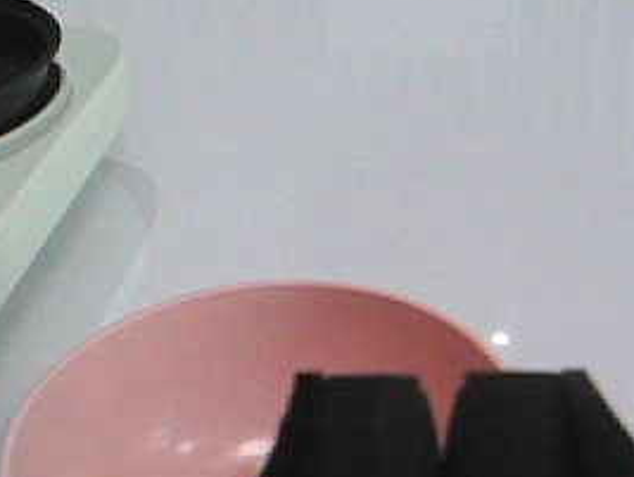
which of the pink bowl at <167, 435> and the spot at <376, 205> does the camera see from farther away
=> the spot at <376, 205>
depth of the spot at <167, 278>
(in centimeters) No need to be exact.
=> roughly 49 cm
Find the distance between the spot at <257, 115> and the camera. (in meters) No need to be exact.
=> roughly 0.63 m
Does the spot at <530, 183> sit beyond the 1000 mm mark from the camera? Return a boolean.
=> false
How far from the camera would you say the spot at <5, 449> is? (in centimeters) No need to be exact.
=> roughly 31 cm
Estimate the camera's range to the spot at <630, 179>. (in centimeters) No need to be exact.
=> roughly 55 cm
